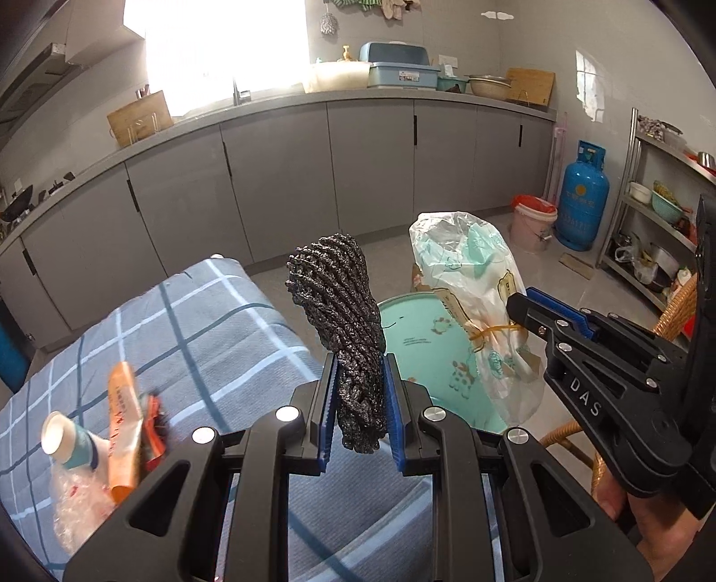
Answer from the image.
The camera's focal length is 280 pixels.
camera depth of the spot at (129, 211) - 31.5 in
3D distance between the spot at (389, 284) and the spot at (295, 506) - 40.8 in
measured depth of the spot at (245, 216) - 41.6 in
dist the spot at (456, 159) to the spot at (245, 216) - 42.1 in
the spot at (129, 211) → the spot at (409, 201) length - 51.3 in
